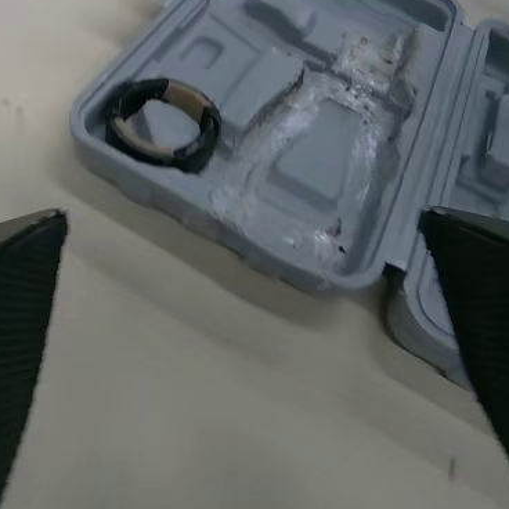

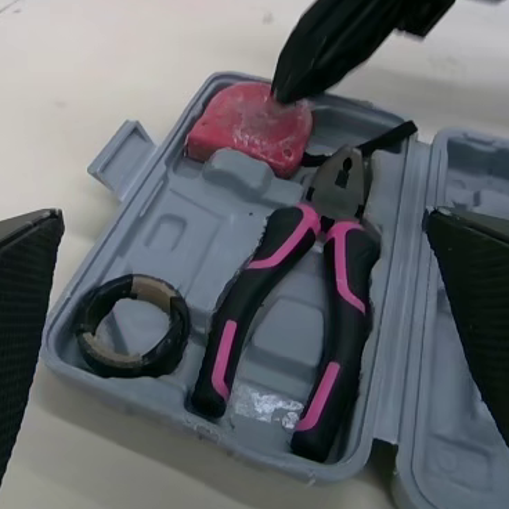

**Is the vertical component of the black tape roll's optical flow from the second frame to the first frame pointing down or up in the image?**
up

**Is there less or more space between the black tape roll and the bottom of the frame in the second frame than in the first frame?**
less

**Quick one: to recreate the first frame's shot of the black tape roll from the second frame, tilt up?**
no

